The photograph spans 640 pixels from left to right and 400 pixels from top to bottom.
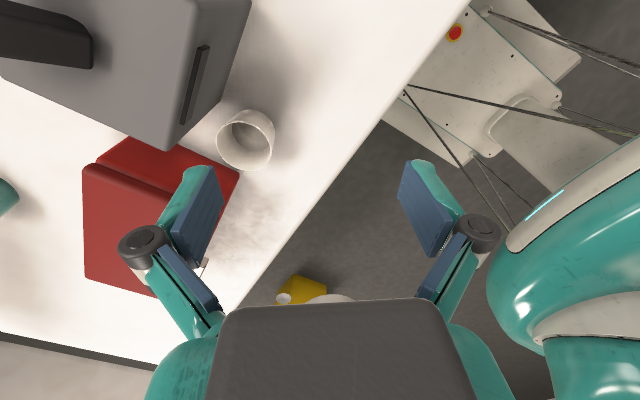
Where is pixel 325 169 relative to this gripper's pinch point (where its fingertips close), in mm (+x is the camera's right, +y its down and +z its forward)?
(13, -40, 283)

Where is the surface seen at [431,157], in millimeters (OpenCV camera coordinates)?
(552, -210, 1256)

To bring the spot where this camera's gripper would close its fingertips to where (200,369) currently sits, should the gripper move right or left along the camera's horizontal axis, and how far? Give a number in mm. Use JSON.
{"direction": "left", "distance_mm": 18}

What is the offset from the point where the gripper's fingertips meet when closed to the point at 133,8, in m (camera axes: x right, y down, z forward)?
(-0.120, -0.117, 0.033)

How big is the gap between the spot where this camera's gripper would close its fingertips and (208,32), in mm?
161

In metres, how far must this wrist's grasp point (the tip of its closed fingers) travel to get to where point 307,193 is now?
0.316

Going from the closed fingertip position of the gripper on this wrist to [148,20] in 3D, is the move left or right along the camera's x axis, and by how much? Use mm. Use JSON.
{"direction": "left", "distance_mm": 112}

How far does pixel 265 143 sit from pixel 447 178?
1208 millimetres

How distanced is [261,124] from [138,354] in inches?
44.53

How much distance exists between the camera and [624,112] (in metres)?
1.087

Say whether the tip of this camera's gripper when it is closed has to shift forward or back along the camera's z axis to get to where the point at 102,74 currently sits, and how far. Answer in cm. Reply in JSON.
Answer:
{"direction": "forward", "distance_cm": 6.0}

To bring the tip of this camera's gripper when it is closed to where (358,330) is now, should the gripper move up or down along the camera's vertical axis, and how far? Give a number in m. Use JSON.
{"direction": "down", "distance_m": 0.027}

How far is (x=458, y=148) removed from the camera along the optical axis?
105.2 centimetres

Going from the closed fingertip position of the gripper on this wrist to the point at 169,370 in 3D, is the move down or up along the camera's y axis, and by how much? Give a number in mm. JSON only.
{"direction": "down", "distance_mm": 42}

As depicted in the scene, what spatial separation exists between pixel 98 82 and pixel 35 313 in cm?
102.3

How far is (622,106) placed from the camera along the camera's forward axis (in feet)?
3.515

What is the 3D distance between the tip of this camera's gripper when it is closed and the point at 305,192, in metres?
0.315

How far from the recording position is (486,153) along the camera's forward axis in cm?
99.2

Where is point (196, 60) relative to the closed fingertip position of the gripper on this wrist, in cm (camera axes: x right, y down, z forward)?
(-9.2, -9.9, 6.2)

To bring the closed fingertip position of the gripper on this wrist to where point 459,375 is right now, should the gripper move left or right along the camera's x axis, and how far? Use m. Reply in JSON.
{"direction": "right", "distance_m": 0.021}
